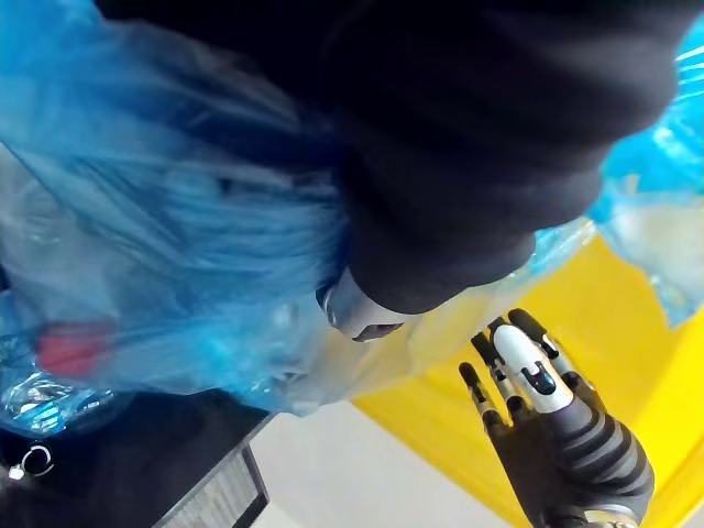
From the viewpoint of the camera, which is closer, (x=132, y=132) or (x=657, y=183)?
(x=132, y=132)

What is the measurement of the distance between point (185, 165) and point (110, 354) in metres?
0.10

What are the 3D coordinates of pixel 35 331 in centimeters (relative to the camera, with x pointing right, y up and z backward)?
(-13.1, -2.3, -13.3)

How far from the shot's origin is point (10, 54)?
7.7 centimetres

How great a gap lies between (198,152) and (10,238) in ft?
0.34

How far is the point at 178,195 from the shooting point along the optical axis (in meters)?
0.09

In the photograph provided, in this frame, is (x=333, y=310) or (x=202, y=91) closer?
(x=202, y=91)

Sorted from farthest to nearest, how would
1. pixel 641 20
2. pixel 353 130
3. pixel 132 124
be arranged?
pixel 132 124 → pixel 353 130 → pixel 641 20

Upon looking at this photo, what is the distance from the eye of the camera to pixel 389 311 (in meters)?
0.09

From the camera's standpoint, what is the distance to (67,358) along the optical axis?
147mm

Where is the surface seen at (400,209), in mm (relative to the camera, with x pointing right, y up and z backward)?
(8, 13, -66)

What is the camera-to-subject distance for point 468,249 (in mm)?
68

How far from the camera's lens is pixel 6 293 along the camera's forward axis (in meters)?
0.14

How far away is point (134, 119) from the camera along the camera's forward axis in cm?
8.3

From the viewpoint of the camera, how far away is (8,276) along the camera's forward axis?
0.13 metres

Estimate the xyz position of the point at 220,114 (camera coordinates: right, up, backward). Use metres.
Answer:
(-0.033, 0.037, -0.078)

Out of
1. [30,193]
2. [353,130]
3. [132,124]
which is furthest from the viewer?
[30,193]

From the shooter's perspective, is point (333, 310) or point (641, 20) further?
point (333, 310)

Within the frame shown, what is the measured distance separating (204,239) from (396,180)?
0.06 m

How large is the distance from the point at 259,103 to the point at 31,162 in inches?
3.06

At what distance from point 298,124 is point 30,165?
0.09 metres

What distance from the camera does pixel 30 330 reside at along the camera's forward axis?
13.4 centimetres

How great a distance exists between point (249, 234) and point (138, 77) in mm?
43
